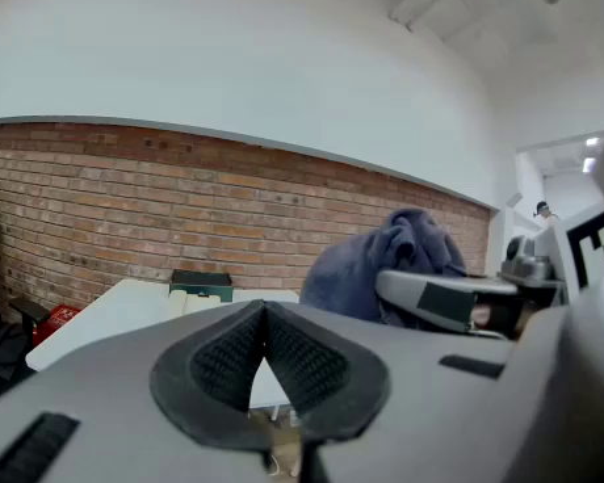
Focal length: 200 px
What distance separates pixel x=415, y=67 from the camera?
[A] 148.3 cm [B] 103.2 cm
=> B
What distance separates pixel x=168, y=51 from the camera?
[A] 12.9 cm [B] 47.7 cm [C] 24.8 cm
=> B
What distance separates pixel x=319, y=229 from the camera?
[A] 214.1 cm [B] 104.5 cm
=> B
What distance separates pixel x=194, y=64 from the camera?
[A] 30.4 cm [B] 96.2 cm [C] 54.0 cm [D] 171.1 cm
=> C
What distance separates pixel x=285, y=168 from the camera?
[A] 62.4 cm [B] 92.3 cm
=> B
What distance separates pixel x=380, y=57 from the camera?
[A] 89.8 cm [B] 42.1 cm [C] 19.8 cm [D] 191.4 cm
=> A
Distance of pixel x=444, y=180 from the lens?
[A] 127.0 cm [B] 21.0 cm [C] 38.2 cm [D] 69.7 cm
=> A
